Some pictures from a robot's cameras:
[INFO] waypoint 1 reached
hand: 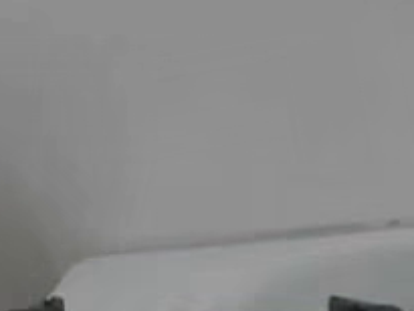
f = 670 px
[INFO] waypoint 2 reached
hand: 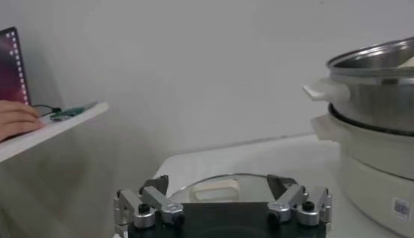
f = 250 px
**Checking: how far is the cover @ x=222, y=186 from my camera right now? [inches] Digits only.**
16.1

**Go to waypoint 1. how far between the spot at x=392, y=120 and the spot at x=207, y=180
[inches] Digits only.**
7.9

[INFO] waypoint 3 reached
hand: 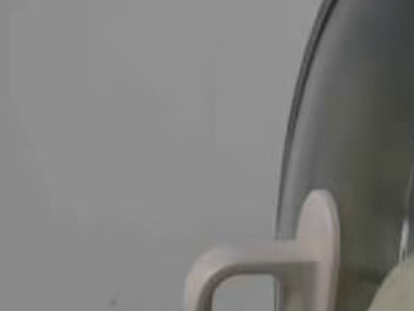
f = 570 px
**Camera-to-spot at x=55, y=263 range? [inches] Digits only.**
18.6

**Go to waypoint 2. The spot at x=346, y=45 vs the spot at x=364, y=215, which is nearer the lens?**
spot at x=364, y=215

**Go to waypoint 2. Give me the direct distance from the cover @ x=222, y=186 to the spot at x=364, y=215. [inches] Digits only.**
8.5

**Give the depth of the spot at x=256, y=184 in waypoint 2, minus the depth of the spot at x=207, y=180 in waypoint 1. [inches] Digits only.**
-8.8

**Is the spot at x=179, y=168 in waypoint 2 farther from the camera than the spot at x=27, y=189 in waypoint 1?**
no

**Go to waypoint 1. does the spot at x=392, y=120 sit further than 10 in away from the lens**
yes

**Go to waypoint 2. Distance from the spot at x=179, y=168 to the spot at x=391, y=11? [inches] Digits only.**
24.8

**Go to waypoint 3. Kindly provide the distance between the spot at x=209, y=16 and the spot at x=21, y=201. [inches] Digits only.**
8.6

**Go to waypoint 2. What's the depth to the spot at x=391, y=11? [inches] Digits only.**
22.3

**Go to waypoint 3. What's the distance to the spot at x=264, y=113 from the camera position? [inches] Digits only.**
19.0

